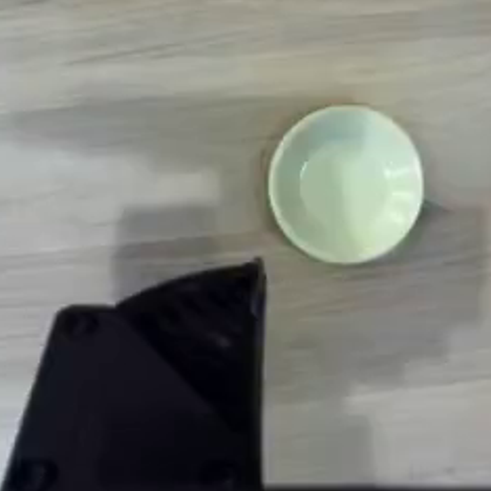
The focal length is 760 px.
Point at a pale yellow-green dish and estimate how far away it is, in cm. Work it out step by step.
Location: (347, 171)
Endpoints: (346, 105), (346, 263)
Span in the image = 263 − 105 = 158 px
Physical span ≈ 8.0 cm
Distance from the camera = focal length × physical span ÷ span in the image = 760 × 8.0 ÷ 158 = 38.5 cm
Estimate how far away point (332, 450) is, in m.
0.40
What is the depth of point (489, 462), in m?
0.41
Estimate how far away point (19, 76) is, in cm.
37.5
